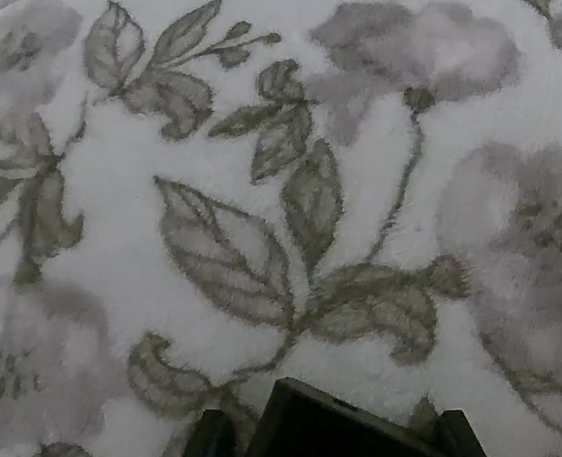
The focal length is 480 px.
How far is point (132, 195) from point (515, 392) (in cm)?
12.7

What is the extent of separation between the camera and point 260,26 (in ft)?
0.53

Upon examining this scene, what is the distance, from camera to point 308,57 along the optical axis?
15.4 centimetres

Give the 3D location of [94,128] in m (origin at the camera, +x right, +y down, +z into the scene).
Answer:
(-0.065, -0.036, 0.158)

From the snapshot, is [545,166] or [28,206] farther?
[28,206]

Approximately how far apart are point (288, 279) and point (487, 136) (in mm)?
75

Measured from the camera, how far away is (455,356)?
0.12m

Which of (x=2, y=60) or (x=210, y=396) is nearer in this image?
(x=210, y=396)

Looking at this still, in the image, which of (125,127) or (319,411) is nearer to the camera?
(319,411)

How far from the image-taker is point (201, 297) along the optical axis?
13.4 centimetres

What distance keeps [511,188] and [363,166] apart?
0.04 metres

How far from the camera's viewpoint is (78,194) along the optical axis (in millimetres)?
151

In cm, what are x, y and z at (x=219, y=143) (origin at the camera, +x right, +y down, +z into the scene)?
(-1.9, -2.7, 14.8)

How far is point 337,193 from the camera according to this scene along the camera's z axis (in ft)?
0.45

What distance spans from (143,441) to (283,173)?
3.44 inches

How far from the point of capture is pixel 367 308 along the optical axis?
126mm

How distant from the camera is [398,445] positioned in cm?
8.6
